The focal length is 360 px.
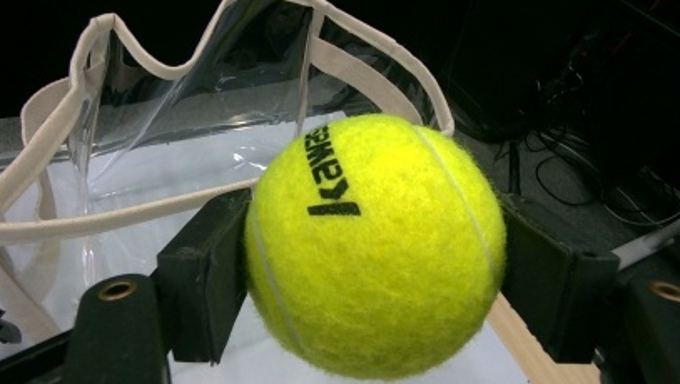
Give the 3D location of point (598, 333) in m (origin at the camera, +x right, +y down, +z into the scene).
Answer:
(0.050, 0.027, 0.070)

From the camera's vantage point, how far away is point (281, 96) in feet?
1.287

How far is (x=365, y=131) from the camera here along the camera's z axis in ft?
0.272

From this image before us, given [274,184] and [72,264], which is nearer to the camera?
[274,184]

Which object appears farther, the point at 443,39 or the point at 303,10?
the point at 443,39

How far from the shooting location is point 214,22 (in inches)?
10.44

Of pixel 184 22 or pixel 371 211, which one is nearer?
pixel 371 211

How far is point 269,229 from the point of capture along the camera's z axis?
0.078 metres

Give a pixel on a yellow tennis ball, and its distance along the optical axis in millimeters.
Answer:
[373,246], 69 millimeters

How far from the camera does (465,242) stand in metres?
0.073

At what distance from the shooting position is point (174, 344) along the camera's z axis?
0.071m

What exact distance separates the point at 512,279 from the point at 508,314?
1.215 ft

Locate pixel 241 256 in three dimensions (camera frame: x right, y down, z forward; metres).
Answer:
(-0.023, 0.015, 0.086)

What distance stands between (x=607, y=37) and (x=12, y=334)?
1.924m

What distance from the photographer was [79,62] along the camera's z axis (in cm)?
20.4

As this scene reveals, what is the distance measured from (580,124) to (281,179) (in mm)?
2069

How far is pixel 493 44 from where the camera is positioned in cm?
132.3

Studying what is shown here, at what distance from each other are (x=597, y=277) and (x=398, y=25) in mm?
1431
